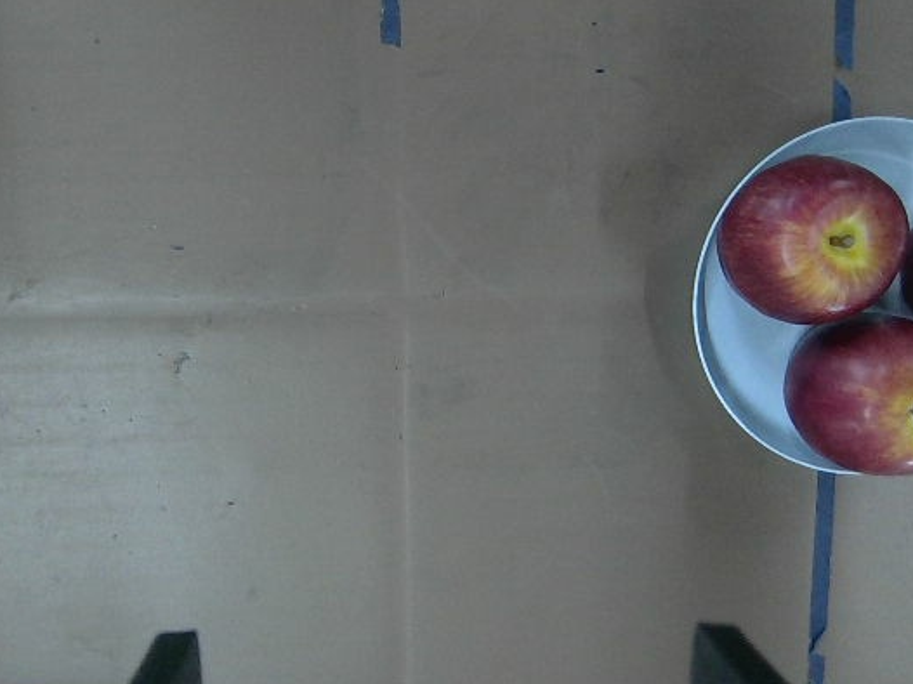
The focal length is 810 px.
The left/right displacement of the plate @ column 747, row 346 relative to the tool tip is 7 inches right.
In the pointing direction, the distance still to close between the jaws and the apple @ column 813, row 235 is 8 inches.
For pointing at the apple @ column 813, row 235, the required shift in the wrist image is up.
The forward distance from the fingertips along the approach axis to the plate is 11 inches.
To line up with the apple @ column 813, row 235, the gripper must shift right.
